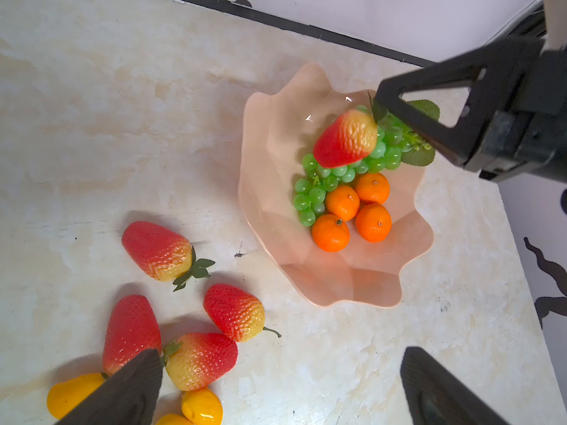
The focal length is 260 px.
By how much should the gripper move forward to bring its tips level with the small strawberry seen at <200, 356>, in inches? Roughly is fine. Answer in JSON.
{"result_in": 3}
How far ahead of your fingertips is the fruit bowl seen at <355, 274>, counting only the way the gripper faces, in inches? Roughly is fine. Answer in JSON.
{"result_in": 7}
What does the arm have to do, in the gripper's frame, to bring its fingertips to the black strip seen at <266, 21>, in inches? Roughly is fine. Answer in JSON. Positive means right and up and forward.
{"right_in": -1, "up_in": 6, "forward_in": 16}
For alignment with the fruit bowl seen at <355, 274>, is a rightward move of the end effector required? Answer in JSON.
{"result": true}
